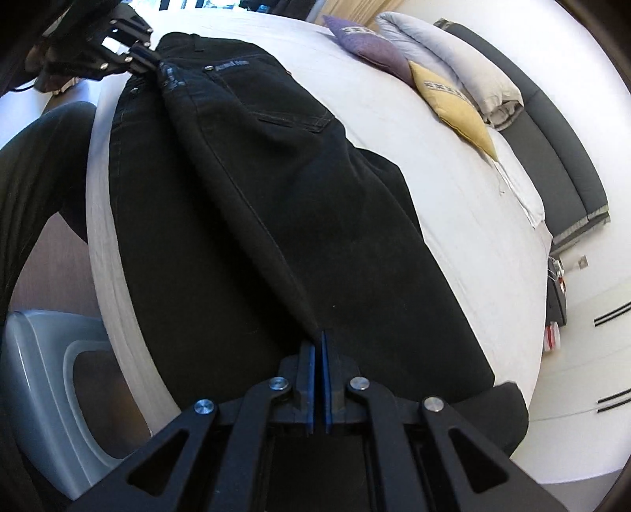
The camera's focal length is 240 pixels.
Need depth of point (230,380) from the camera. No need to be exact. 113 mm.
Does point (182,120) lie farther from the camera than point (434,240)? Write 1 for yes and 0 for no. 0
I need to know which of point (275,211) and point (253,299) is farther from the camera. Point (275,211).
What's the depth to point (127,310)? No need to be exact. 112 mm.
what depth is point (151,303) at
No need to be exact. 109 mm.
